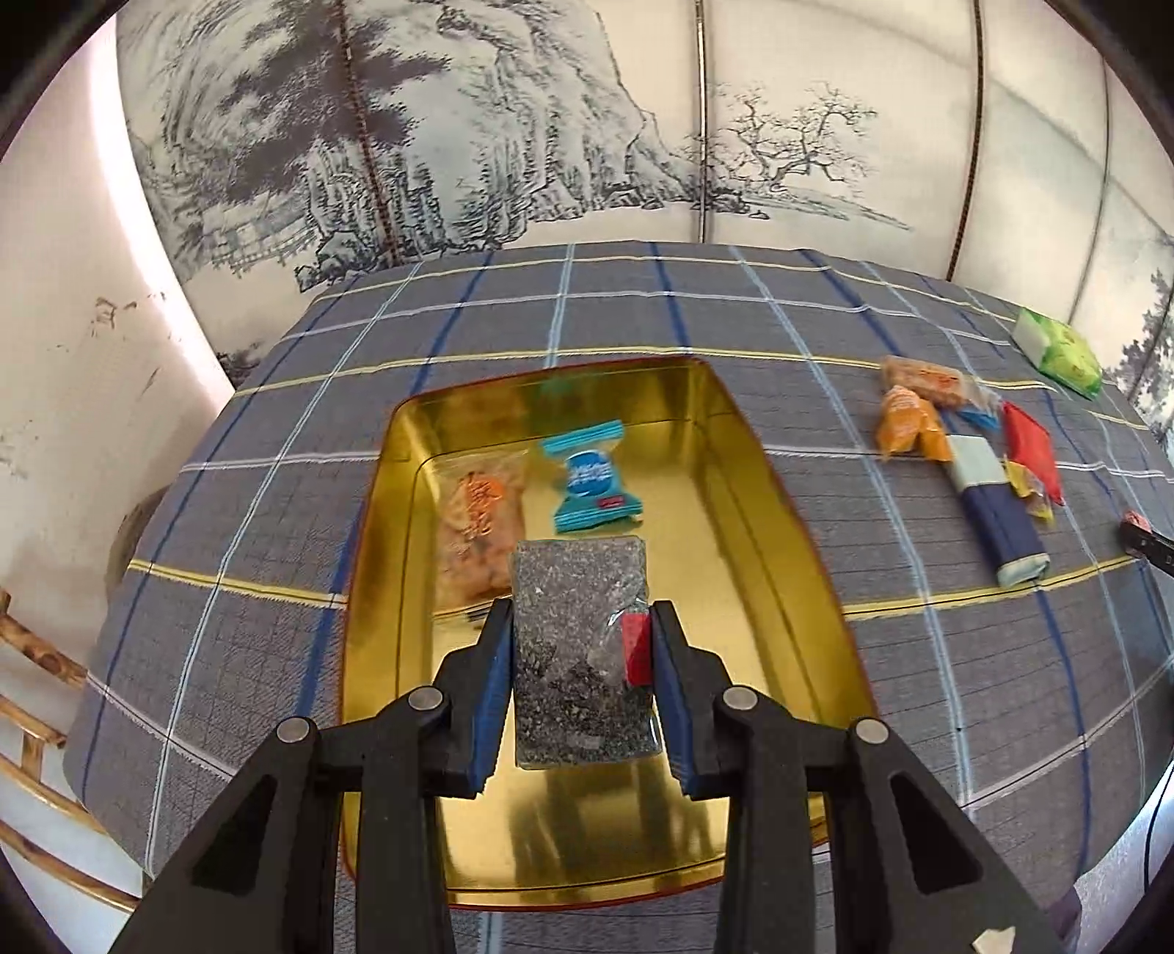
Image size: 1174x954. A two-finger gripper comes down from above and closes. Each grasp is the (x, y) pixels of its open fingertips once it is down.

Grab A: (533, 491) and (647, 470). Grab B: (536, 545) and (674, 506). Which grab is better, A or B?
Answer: A

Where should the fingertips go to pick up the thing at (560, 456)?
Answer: [[537, 527], [640, 445]]

